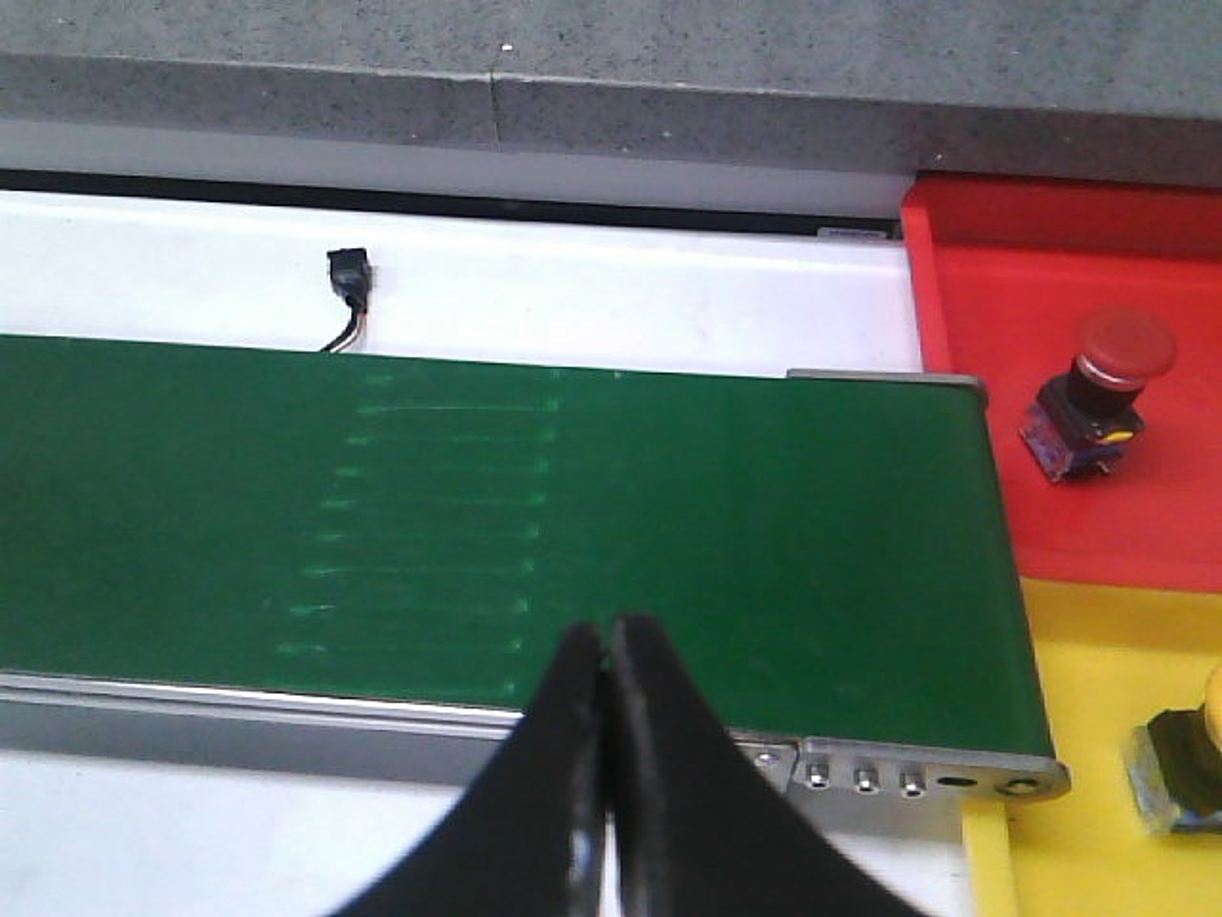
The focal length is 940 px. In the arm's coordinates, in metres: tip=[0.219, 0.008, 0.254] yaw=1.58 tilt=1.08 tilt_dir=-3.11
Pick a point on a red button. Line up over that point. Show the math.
Red button: pixel (1127, 342)
Where the gripper would land: below the picture
Offset right in the picture ≈ 0.195 m
Offset up in the picture ≈ 0.221 m
Picture right, in the arm's axes = (cos(yaw), sin(yaw)) = (cos(1.58), sin(1.58)) = (-0.009, 1.000)
Picture up, in the arm's axes = (-sin(yaw), cos(yaw)) = (-1.000, -0.009)
Move = offset right * picture right + offset up * picture up = 0.195 * (-0.009, 1.000) + 0.221 * (-1.000, -0.009) = (-0.223, 0.193) m
New position = tip + move = (0.219, 0.008) + (-0.223, 0.193) = (-0.004, 0.201) m
Length of the move = sqrt((-0.223)^2 + 0.193^2) = 0.295 m
Lined up before moving (within 0.02 m)? 0.295 >= 0.02, so no
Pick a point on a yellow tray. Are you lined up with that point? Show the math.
Yellow tray: pixel (1127, 654)
Where the gripper would land: below the picture
Offset right in the picture ≈ 0.188 m
Offset up in the picture ≈ 0.128 m
Picture right, in the arm's axes = (cos(yaw), sin(yaw)) = (cos(1.58), sin(1.58)) = (-0.009, 1.000)
Picture up, in the arm's axes = (-sin(yaw), cos(yaw)) = (-1.000, -0.009)
Move = offset right * picture right + offset up * picture up = 0.188 * (-0.009, 1.000) + 0.128 * (-1.000, -0.009) = (-0.130, 0.187) m
New position = tip + move = (0.219, 0.008) + (-0.130, 0.187) = (0.089, 0.195) m
Length of the move = sqrt((-0.130)^2 + 0.187^2) = 0.228 m
Lined up (within 0.02 m)? 0.228 >= 0.02, so no
